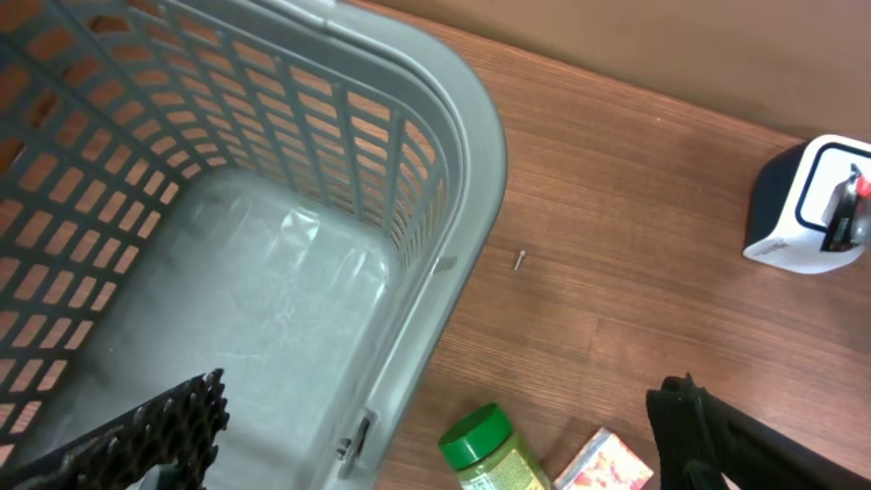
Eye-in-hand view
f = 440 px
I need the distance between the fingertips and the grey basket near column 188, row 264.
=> Distance is 0.399 m.
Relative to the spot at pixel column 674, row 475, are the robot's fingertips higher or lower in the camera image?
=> In the camera image, the robot's fingertips appear higher than the spot at pixel column 674, row 475.
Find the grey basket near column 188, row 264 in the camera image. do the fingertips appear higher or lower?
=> In the camera image, the fingertips appear lower than the grey basket near column 188, row 264.
